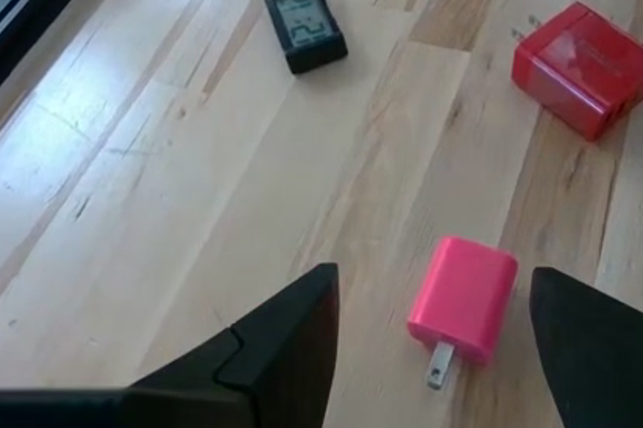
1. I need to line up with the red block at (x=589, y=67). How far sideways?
Should be 3 inches to the right.
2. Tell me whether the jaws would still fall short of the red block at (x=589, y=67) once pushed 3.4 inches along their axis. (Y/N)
Y
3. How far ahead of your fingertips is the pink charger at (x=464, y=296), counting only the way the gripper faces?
Something like 3 inches.
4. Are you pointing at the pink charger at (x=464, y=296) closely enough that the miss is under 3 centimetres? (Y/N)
N
